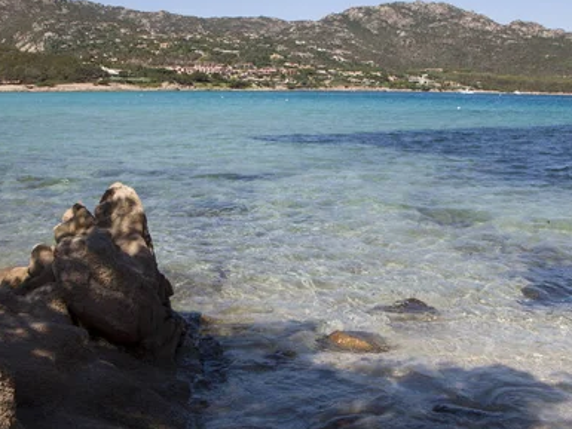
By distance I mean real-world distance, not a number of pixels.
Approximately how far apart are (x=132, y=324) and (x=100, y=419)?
3.93 ft

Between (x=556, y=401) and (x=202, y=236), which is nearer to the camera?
(x=556, y=401)

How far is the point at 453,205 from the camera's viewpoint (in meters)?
14.3

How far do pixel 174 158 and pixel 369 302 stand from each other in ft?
52.7

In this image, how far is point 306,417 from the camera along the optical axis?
16.4 ft

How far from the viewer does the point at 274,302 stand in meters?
7.73

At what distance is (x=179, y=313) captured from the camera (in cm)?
697

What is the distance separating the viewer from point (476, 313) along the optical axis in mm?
7533

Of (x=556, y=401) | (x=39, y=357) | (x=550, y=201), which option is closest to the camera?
(x=39, y=357)

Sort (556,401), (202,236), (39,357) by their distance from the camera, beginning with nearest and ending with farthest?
(39,357) → (556,401) → (202,236)

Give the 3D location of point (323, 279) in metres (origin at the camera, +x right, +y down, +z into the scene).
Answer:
(0.50, 0.88, 8.65)

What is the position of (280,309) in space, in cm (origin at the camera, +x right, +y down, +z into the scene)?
(-7, 111, 748)

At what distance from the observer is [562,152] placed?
92.4 feet

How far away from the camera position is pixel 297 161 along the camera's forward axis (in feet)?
74.3

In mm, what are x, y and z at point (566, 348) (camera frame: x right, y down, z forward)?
(2813, 1340, 6518)

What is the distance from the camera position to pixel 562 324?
23.7ft

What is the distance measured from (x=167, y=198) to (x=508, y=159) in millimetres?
14927

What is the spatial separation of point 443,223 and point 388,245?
234 centimetres

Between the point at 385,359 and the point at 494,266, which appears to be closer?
the point at 385,359

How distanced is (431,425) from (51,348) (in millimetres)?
2889

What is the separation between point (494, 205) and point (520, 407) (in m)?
9.77

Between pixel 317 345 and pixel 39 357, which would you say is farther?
pixel 317 345

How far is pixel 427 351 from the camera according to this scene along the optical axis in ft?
20.8
